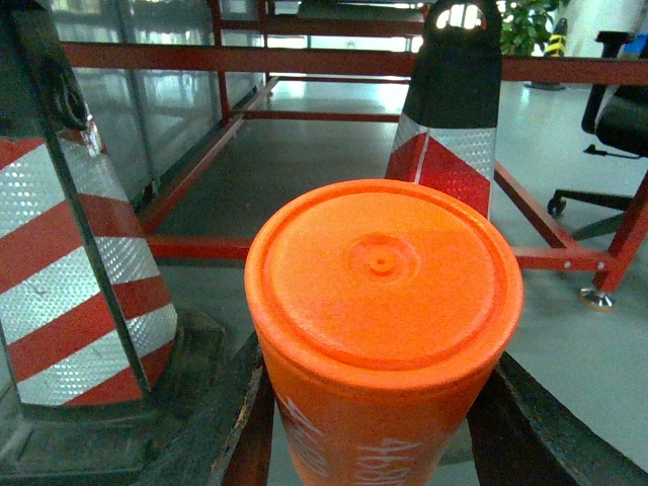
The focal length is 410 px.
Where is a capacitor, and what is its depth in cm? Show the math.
Location: (382, 294)
Endpoints: (256, 332), (513, 332)
Size in pixels = 513 - 256 = 257 px
True size ≈ 3.9 cm
Distance from the camera = focal length × true size / size in pixels = 410 × 3.9 / 257 = 6.2 cm
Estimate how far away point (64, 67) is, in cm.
49.0
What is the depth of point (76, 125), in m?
0.500
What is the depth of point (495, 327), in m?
0.062
